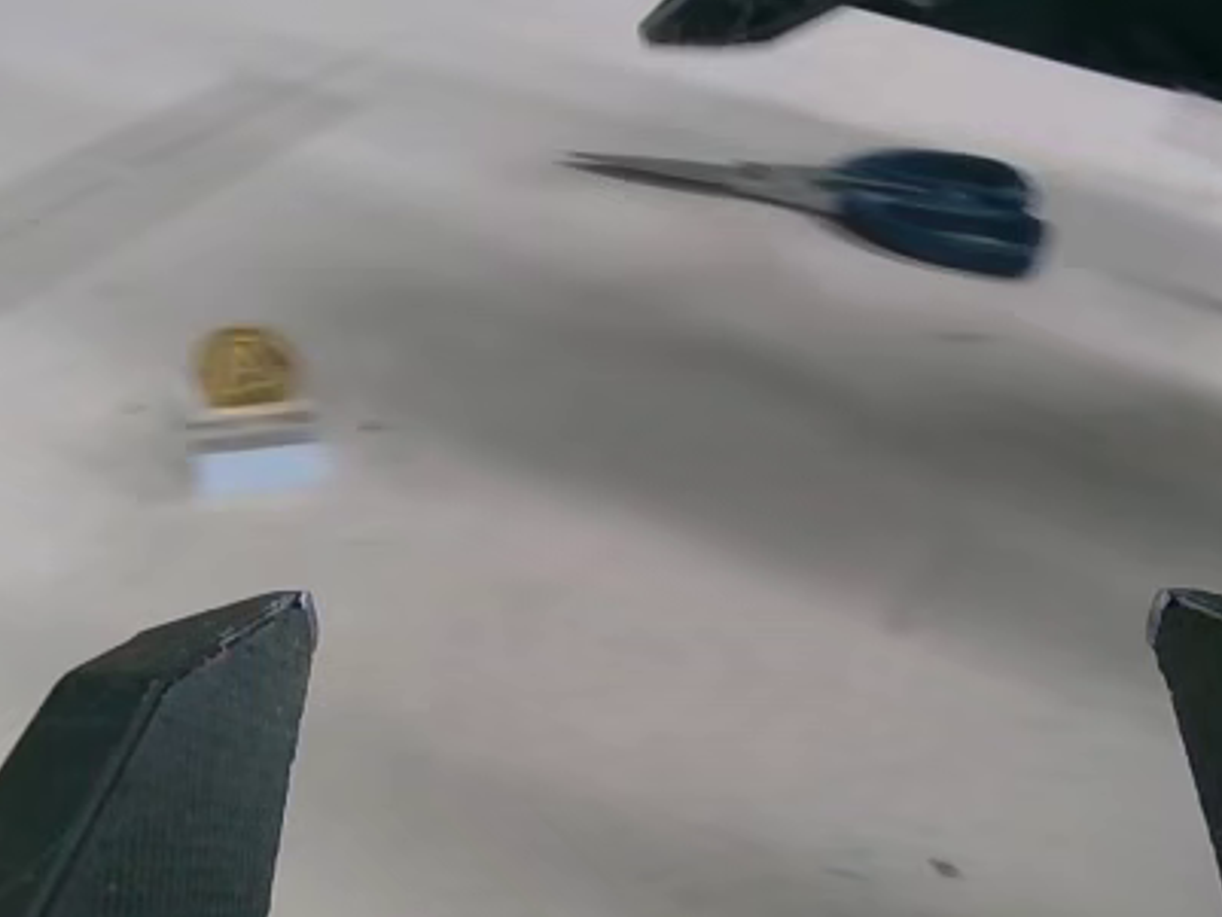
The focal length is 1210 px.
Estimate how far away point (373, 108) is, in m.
0.45
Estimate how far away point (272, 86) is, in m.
0.46
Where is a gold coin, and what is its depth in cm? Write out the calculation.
Location: (248, 370)
Edges: (199, 367), (300, 367)
Apparent span = 300 - 199 = 101 px
Physical span ≈ 2.3 cm
Distance = focal length × physical span / apparent span = 1210 × 2.3 / 101 = 27.6 cm
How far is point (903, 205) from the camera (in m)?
0.42
